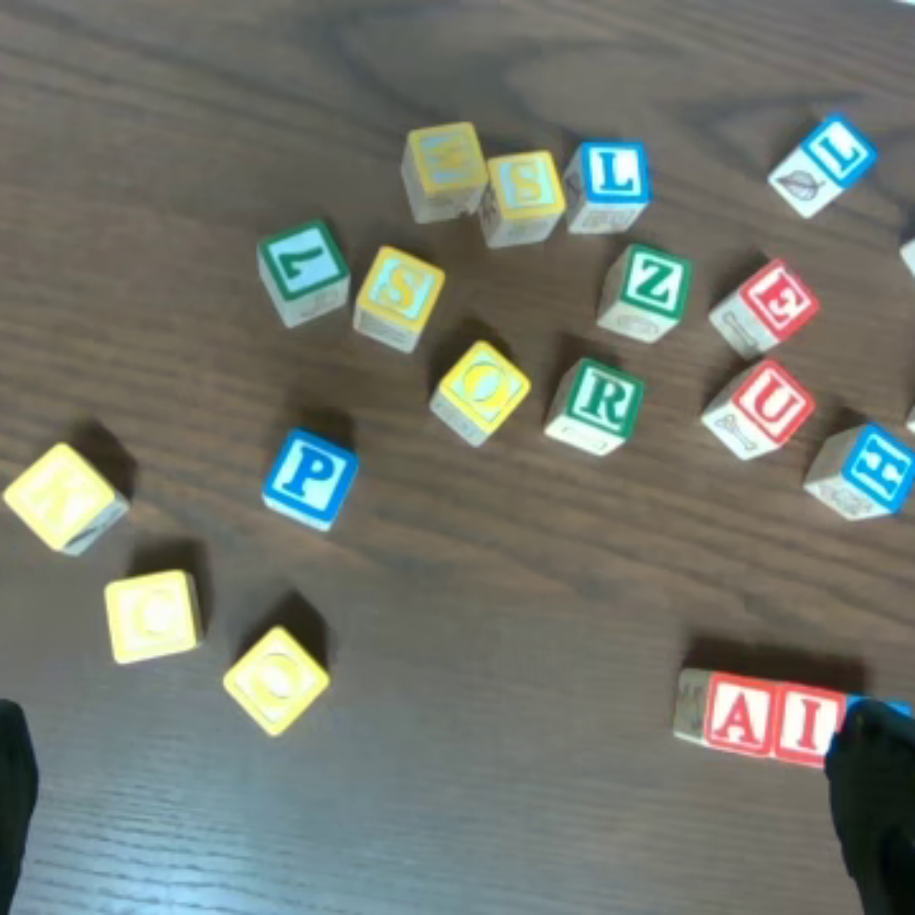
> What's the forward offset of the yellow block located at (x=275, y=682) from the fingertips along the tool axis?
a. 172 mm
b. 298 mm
a.
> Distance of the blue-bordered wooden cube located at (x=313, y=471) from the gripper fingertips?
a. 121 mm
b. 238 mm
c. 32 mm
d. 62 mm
b.
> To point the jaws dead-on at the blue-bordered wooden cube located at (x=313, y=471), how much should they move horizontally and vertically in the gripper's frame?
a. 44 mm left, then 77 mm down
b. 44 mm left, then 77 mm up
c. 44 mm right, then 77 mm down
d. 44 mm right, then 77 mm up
a.
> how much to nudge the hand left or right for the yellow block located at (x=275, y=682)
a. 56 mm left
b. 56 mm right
a.
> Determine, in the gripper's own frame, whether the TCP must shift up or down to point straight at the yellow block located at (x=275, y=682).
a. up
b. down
b.
